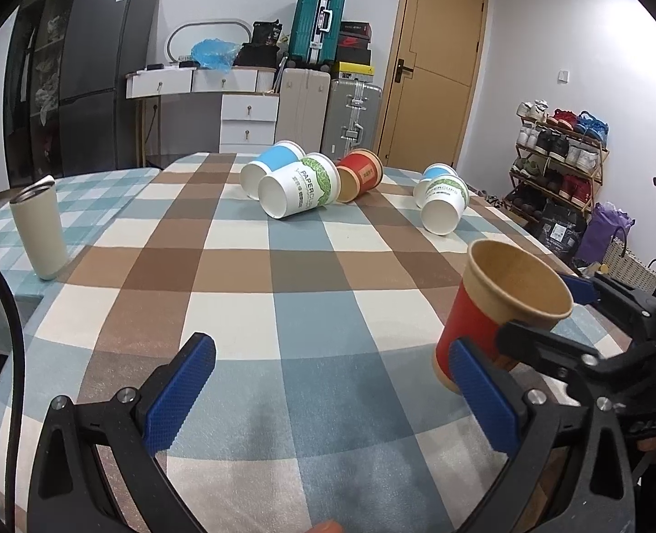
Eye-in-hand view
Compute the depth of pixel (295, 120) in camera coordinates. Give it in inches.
61.7

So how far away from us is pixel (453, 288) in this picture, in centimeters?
26.2

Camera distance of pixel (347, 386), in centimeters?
15.8

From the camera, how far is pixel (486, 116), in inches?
83.9

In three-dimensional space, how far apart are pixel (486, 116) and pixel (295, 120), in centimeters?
191.9

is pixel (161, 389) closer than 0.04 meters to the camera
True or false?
False

